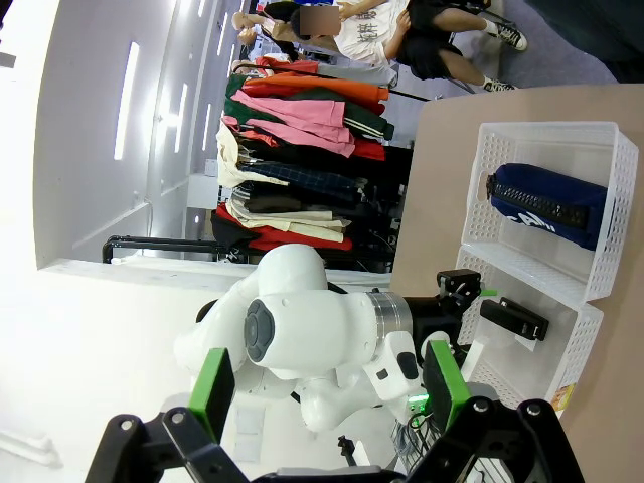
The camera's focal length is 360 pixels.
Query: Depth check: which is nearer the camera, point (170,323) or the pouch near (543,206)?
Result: The pouch near (543,206).
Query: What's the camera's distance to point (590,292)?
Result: 0.33 metres.
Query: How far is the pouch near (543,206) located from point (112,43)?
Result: 3.29 metres.
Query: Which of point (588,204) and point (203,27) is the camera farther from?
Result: Point (203,27).
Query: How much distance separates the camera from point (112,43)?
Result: 2.35 metres.
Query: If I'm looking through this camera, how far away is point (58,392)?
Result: 1.83 metres.
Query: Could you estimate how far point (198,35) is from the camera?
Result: 4.79 metres.
